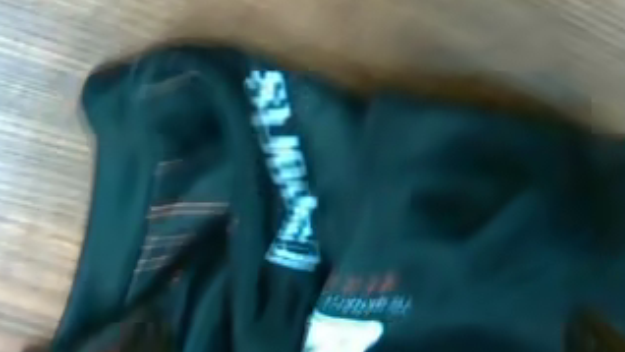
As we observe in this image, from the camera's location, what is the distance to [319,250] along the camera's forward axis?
0.173m

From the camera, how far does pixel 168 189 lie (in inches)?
6.97

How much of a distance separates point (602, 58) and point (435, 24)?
57 mm

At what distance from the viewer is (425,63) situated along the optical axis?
0.586ft

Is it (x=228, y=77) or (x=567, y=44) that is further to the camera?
(x=567, y=44)

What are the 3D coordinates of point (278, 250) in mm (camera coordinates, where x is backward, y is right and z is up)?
(-172, -9, -19)

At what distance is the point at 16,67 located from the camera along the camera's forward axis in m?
0.163

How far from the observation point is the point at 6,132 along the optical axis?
170mm

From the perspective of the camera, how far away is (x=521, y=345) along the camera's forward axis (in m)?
0.195

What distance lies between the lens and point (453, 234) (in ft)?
0.559

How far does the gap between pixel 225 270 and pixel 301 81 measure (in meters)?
0.058

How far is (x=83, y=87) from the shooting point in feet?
0.548

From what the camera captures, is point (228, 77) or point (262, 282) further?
point (262, 282)

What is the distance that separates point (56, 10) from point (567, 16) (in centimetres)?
13.9

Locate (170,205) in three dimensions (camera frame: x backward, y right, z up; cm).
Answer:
(-18.0, -3.8, -0.8)

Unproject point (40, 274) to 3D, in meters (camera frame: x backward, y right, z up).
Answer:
(-0.190, -0.076, -0.027)

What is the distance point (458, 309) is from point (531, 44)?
0.261 feet

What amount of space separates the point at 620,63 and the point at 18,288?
0.621ft

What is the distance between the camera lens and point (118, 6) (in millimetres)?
159

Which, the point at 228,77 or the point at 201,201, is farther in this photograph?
the point at 201,201

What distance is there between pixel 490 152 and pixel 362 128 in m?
0.035
